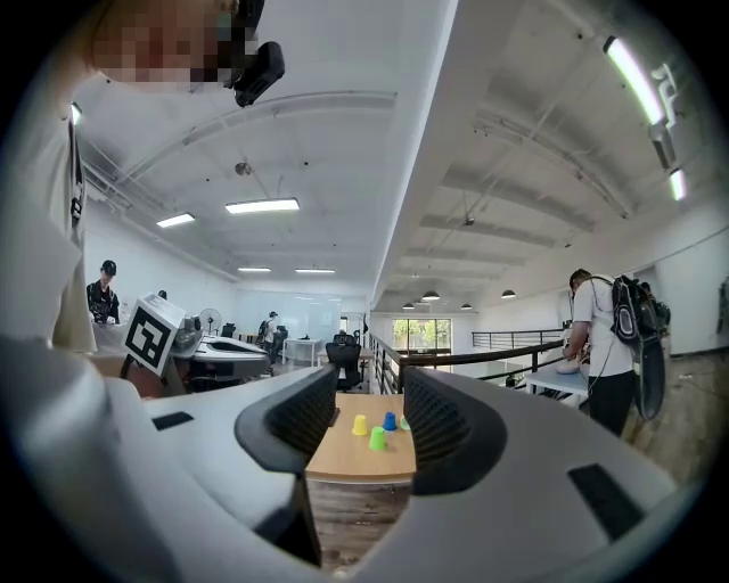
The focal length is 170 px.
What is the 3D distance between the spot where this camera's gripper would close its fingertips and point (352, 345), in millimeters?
2446

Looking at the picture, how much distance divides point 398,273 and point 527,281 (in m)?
4.61

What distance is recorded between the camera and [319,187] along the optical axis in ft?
9.37

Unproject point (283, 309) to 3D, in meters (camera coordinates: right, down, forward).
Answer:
(-3.001, 0.829, 5.648)

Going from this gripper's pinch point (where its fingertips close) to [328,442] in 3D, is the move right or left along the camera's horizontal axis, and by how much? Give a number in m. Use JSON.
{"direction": "left", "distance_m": 0.163}

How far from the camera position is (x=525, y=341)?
14.719 ft

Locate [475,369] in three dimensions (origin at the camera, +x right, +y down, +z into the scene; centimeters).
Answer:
(383.1, 301.6, 524.5)

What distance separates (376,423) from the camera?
0.76 m

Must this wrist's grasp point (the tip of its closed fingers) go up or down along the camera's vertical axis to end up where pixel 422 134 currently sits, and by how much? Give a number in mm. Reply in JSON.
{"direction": "up", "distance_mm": 800}

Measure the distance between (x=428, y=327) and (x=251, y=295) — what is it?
673.0 centimetres

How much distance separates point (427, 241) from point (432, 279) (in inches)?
96.24

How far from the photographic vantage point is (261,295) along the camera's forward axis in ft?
18.69

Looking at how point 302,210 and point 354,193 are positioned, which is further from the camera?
point 302,210

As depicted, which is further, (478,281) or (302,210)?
(478,281)

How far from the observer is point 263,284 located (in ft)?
19.25

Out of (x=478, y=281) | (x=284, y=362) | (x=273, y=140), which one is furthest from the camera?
(x=478, y=281)

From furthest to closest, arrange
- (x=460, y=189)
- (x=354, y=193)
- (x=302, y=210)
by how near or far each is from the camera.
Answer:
(x=302, y=210), (x=354, y=193), (x=460, y=189)

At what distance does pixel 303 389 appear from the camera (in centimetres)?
7.0

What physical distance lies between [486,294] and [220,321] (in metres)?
10.03

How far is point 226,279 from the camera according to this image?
521.4 centimetres

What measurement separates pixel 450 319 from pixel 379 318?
8.963ft

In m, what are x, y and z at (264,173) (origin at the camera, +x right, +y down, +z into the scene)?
(-1.803, -1.946, 2.416)

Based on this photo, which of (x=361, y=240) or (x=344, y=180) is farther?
(x=361, y=240)

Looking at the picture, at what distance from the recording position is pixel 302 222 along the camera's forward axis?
387.0cm

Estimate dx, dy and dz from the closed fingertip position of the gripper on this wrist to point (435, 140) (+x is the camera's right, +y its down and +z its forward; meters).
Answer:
(0.343, -0.780, 0.573)

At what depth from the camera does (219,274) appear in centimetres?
491.7

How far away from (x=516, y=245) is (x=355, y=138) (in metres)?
5.06
